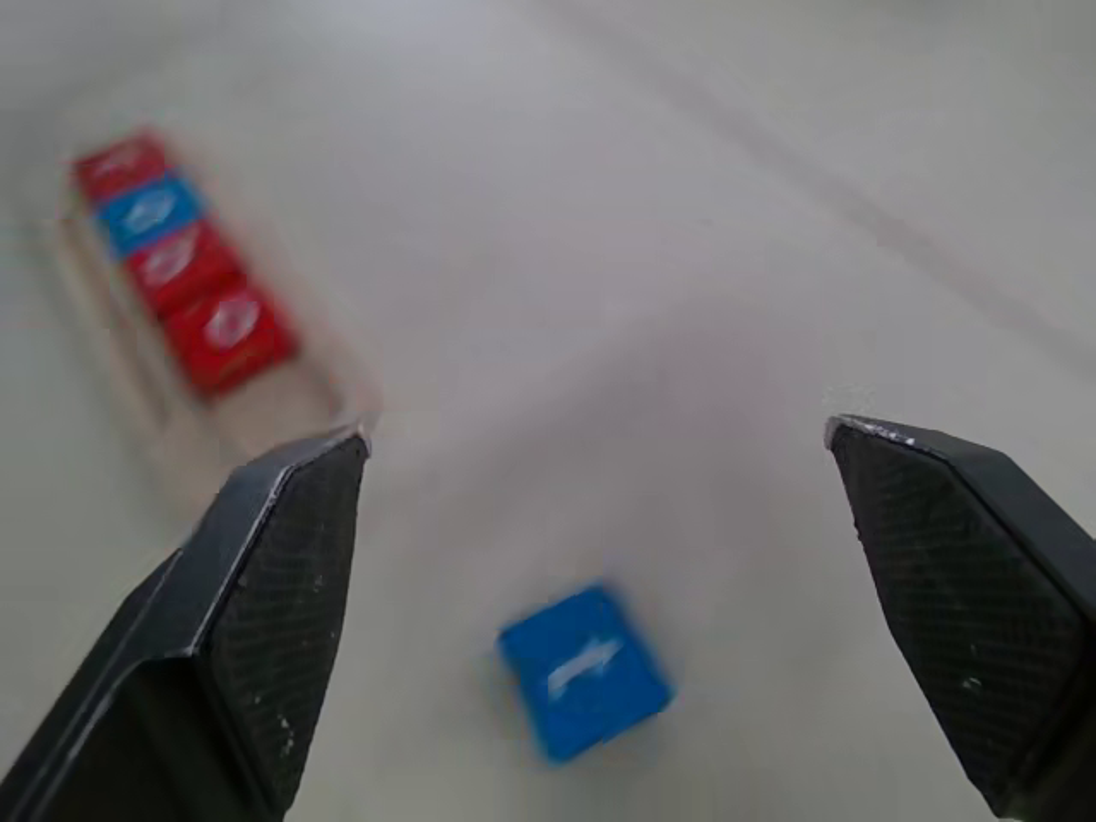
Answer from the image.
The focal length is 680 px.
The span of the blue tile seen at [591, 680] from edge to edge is 0.029 m.
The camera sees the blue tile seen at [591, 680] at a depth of 0.143 m.
